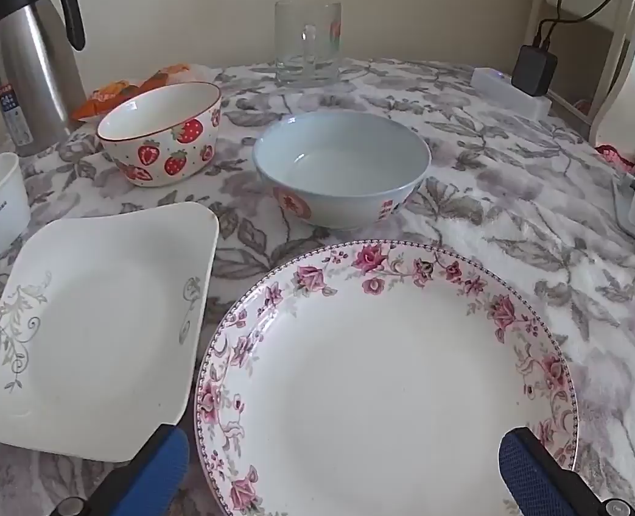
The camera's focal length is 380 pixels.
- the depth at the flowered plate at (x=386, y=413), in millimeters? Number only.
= 168
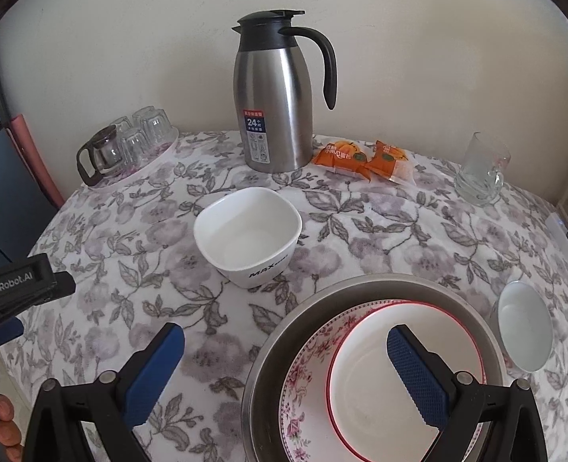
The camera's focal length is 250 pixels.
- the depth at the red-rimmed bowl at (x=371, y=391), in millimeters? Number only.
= 169
